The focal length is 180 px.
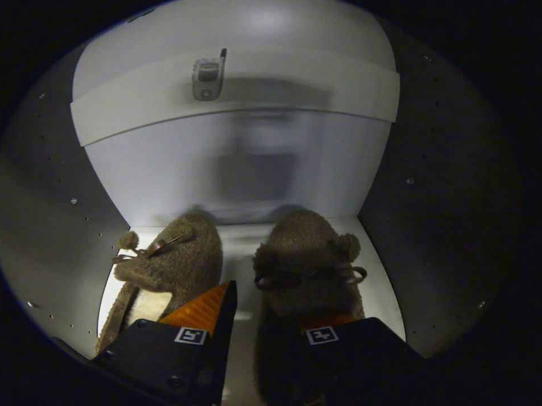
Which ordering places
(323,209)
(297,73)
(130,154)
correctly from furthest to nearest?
(323,209), (130,154), (297,73)

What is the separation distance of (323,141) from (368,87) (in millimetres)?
80

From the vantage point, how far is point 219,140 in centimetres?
15.1

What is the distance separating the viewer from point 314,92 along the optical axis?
124mm

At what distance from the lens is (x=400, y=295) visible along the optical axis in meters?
0.128

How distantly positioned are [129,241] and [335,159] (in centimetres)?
22.3

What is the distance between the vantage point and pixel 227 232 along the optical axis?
224mm

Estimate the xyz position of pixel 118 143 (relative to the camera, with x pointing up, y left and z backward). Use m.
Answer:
(0.072, 0.152, -0.130)

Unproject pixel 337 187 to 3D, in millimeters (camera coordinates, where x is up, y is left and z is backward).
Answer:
(21, -77, -203)

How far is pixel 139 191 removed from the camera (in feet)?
0.589

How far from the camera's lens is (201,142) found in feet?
0.492

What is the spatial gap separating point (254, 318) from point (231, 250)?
93mm

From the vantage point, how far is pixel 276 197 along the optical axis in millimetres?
206

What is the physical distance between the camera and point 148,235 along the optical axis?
0.713 feet

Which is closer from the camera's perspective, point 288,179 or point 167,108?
point 167,108

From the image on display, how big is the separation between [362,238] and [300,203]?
9.5 cm

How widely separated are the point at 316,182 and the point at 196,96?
15.2 cm

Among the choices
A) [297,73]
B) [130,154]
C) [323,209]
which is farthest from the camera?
[323,209]

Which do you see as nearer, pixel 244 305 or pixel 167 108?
pixel 167 108

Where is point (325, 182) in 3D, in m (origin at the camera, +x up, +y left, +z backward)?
(0.026, -0.060, -0.195)

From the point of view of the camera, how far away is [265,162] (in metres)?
0.172

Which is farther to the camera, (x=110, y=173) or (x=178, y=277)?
(x=110, y=173)

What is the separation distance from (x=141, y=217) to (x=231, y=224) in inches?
5.23
